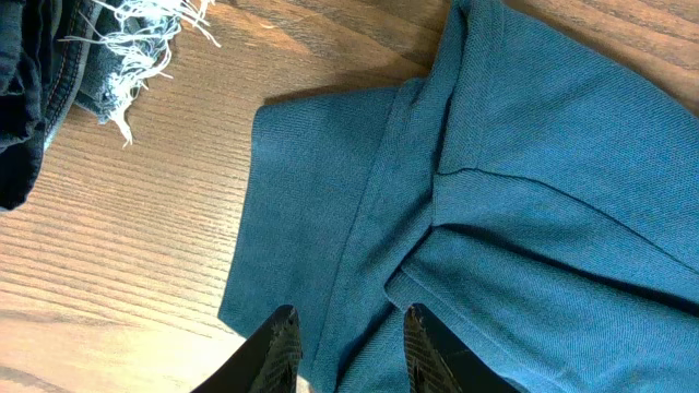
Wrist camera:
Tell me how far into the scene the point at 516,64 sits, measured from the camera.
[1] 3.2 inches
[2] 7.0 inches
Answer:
2
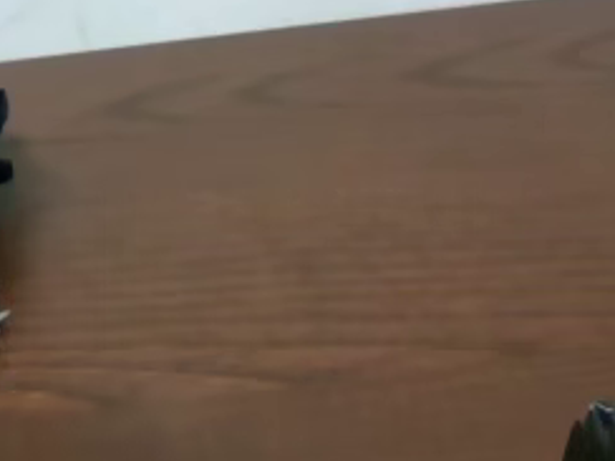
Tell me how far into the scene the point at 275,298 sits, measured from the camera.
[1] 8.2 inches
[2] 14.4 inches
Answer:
2
